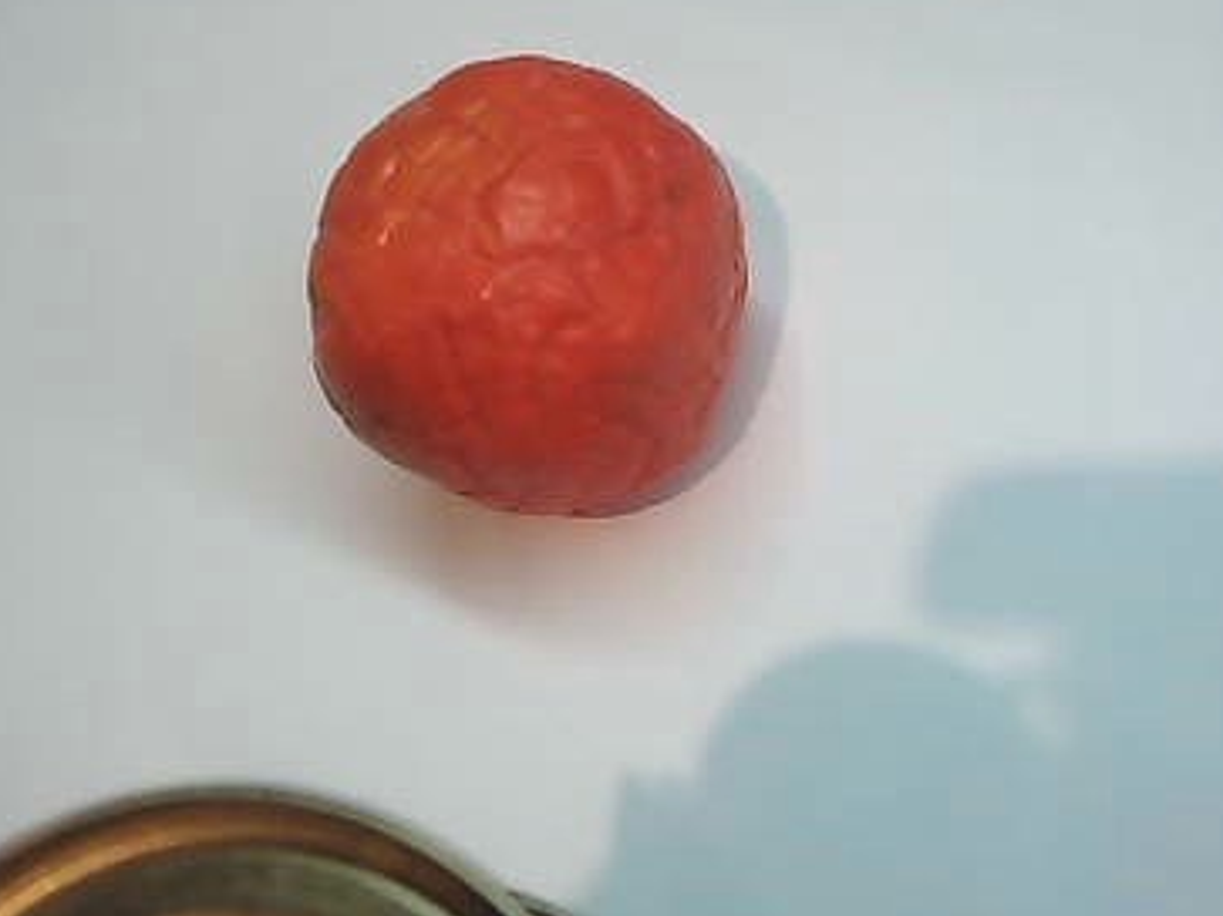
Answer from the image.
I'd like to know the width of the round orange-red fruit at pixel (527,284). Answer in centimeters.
7.0 centimeters
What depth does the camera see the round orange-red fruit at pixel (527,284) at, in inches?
8.8 inches
